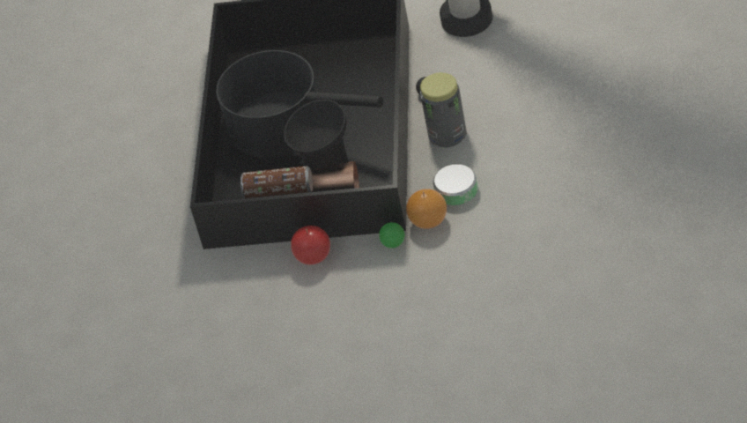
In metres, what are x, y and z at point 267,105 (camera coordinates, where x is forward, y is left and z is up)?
(4.252, 0.220, 0.220)

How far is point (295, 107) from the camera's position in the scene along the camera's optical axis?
4.074 m

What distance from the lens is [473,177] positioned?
397.2 cm

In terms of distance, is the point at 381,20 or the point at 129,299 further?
the point at 381,20

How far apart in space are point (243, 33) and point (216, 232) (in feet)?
1.942

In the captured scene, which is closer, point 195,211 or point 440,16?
point 195,211

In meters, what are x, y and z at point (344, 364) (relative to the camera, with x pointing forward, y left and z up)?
(3.740, 0.052, -0.279)

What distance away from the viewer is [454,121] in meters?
4.042

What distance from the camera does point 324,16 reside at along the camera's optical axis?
4340mm

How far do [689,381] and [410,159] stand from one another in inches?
31.29

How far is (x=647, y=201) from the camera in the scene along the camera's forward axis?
153.73 inches

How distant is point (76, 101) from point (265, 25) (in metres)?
0.434

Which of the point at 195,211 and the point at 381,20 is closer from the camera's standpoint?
the point at 195,211

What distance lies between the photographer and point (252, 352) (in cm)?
379.4

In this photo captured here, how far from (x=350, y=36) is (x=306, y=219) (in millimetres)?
589

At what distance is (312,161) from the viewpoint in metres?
4.044

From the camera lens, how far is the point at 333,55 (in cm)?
433.4
